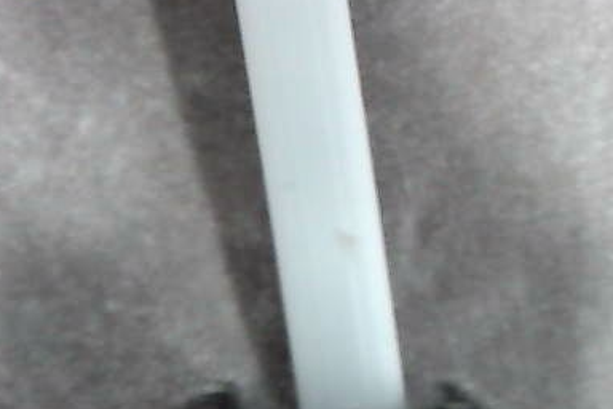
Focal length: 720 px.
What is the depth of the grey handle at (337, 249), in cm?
11.2
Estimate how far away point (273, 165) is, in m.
0.11
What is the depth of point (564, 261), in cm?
13.9
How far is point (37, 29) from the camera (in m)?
0.13
